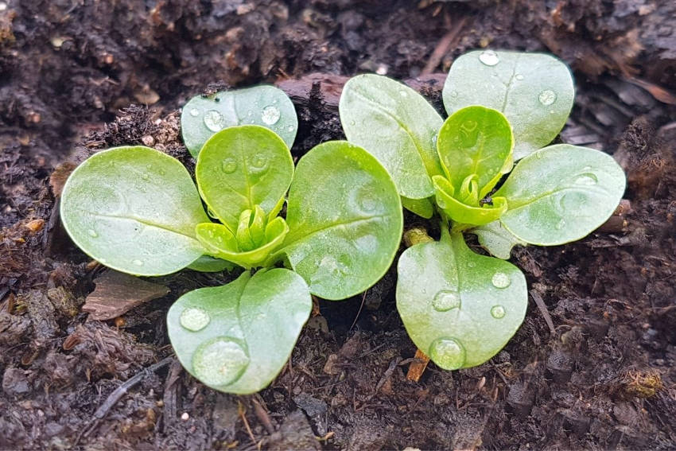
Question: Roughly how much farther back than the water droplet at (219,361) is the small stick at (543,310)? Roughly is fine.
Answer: 21 mm

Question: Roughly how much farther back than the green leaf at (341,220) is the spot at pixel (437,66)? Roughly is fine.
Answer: 42 mm

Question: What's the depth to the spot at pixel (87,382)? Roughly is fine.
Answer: 111 mm

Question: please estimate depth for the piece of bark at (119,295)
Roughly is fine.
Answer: 118 mm

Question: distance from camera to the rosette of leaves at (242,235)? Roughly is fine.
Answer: 116 mm

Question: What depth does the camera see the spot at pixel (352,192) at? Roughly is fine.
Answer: 109 mm

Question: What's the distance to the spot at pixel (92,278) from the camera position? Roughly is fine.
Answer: 122 mm

